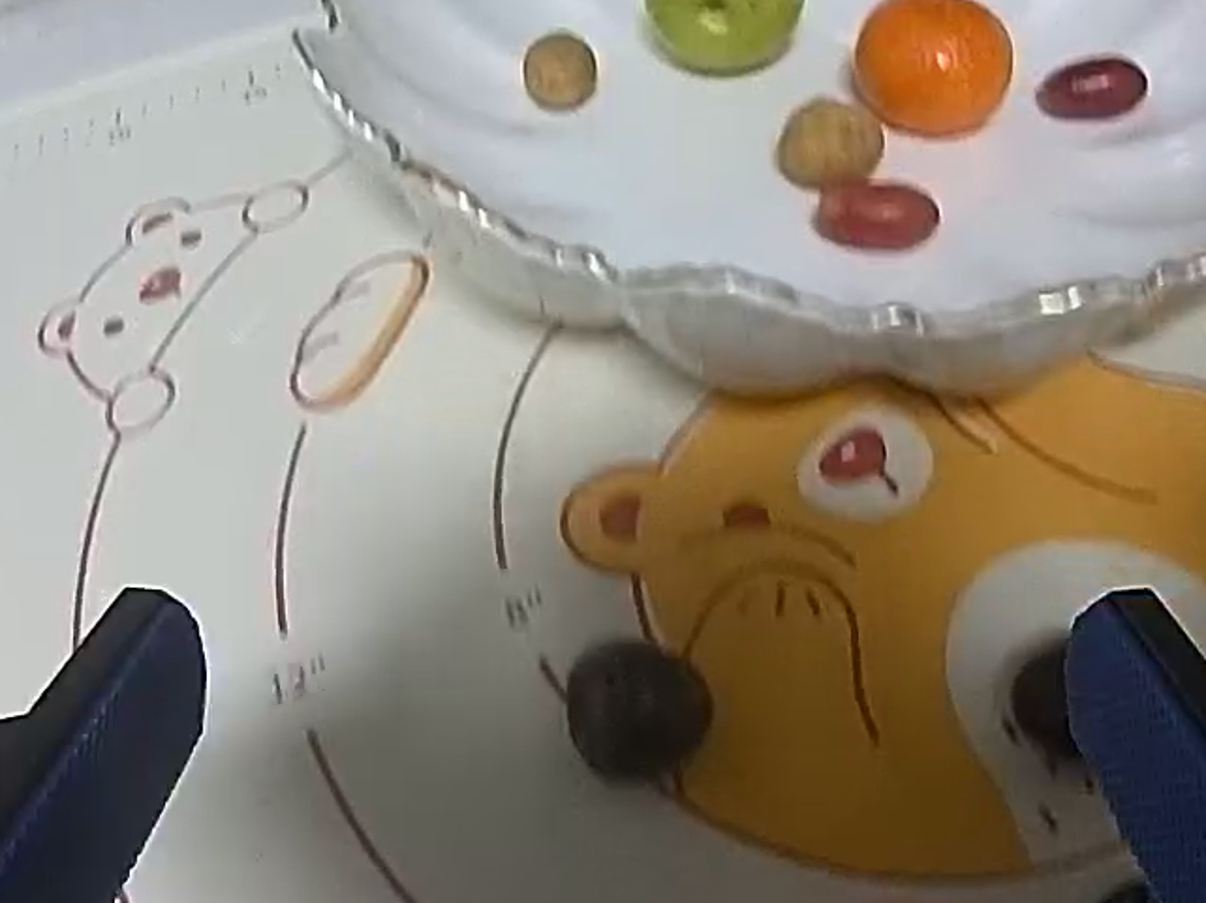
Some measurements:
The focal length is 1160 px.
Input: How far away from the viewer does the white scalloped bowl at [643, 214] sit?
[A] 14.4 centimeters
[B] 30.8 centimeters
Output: B
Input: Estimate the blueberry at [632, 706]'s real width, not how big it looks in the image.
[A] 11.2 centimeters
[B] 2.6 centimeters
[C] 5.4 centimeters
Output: B
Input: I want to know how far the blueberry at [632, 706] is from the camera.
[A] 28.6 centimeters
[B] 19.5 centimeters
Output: B
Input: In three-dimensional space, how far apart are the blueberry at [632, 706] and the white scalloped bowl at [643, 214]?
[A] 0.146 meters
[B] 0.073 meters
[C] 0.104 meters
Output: A
